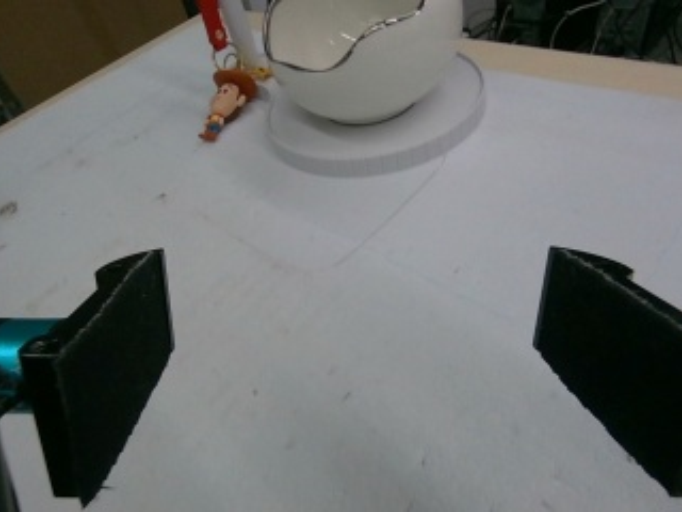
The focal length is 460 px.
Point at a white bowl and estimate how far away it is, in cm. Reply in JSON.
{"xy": [359, 52], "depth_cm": 26.3}
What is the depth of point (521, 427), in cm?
18.1
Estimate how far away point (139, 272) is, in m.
0.088
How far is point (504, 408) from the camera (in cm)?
18.8
